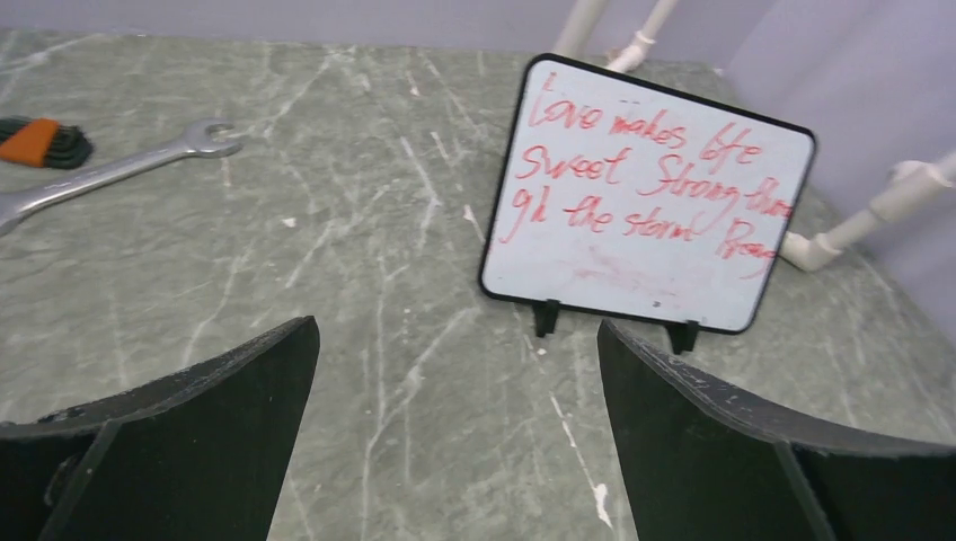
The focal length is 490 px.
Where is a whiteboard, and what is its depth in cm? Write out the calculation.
Pixel: (652, 175)
Edges: (618, 316), (675, 91)
Span in the image = √((675 - 618)² + (316 - 91)²) = 232 px
Actual span ≈ 20.9 cm
Distance from the camera = focal length × actual span / span in the image = 490 × 20.9 / 232 = 44.1 cm
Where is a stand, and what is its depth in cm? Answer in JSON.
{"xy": [682, 331], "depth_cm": 48.6}
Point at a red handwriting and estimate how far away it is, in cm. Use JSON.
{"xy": [585, 168], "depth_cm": 42.3}
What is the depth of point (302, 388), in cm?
14.0
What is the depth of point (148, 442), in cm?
7.3
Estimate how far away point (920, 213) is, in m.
0.687
